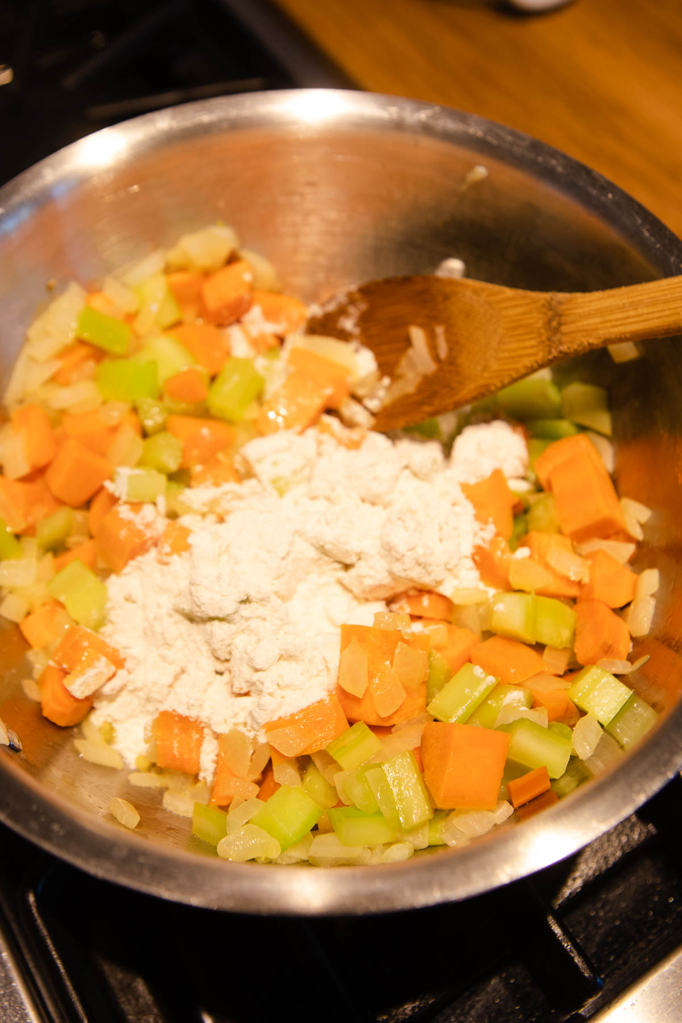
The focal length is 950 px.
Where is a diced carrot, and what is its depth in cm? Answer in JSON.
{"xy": [463, 764], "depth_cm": 20.2}
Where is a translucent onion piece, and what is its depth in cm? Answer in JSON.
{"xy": [249, 845], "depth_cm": 19.9}
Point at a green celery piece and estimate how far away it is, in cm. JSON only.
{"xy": [408, 790], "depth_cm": 20.5}
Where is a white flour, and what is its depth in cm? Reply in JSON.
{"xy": [290, 577], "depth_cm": 23.8}
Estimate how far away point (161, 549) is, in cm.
24.9
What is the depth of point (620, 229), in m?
0.243
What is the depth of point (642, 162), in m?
0.320
